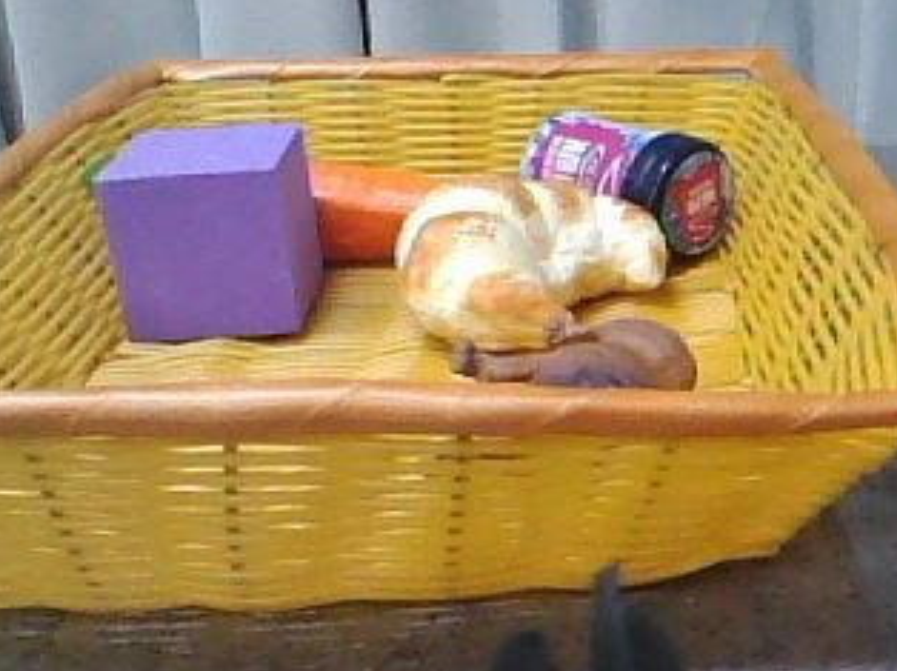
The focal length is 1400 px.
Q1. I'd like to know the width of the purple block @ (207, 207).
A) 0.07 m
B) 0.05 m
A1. A

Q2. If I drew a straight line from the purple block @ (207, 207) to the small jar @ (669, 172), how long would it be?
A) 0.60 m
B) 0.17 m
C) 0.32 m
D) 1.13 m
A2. B

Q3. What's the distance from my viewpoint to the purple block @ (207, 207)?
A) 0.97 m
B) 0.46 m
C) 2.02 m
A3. B

